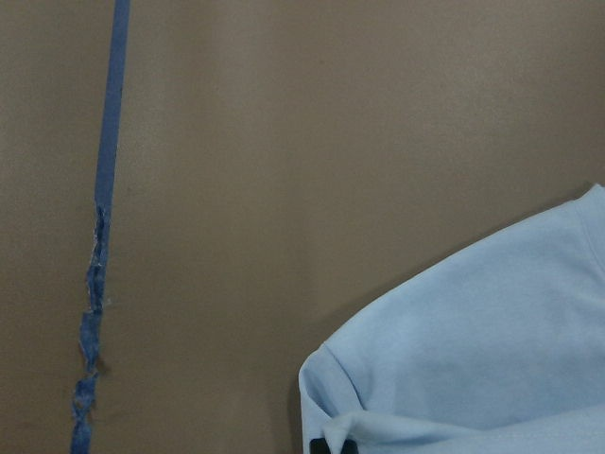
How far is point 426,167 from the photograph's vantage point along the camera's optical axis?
0.243m

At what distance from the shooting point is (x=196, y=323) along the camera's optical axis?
222 millimetres

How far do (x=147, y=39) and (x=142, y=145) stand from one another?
0.071m

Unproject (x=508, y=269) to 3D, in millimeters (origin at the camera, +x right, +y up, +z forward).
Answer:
(106, -20, 227)

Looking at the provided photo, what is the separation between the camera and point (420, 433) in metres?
0.193

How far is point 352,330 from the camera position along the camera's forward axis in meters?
0.213

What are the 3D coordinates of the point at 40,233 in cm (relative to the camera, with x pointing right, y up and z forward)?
(-14.2, -0.2, 23.7)

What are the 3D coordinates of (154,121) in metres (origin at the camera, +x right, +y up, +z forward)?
(-0.085, 0.062, 0.253)

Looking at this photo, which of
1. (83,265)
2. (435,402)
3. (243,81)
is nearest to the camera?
(435,402)

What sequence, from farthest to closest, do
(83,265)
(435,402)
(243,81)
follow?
(243,81) > (83,265) > (435,402)

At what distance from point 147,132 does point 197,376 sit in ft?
0.451

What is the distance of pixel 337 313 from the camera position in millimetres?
222

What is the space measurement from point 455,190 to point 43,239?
0.224 metres

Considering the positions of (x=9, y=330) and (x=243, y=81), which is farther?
(x=243, y=81)

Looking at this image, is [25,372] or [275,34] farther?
[275,34]

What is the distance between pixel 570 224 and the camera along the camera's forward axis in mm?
231

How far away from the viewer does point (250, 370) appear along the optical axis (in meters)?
0.216

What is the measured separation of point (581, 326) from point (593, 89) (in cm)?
13.8

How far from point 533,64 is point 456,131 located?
0.218 feet

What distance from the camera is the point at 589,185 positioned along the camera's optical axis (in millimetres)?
239

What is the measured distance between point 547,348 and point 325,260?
0.385ft

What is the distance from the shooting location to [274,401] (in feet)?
0.694

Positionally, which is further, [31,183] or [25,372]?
[31,183]
